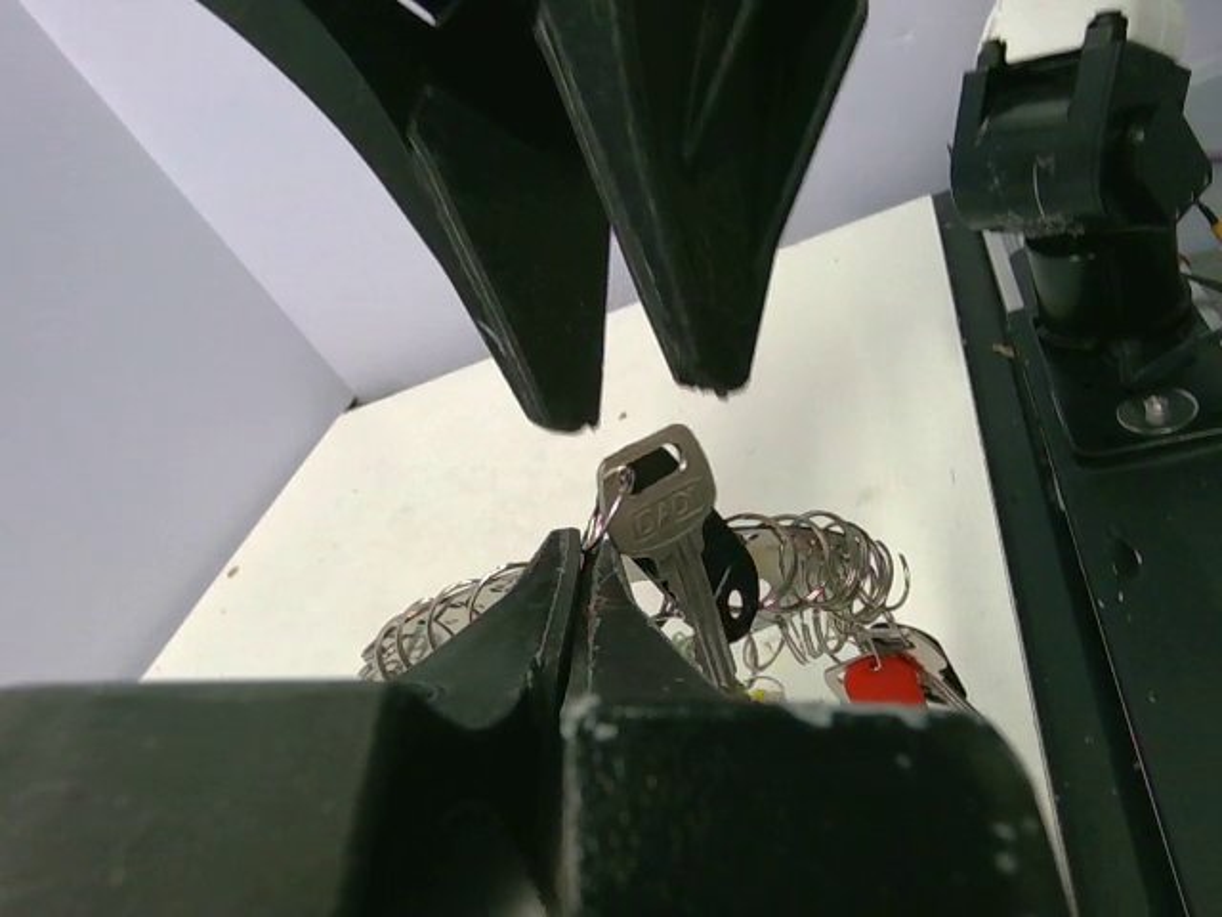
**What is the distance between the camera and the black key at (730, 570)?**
6.2 in

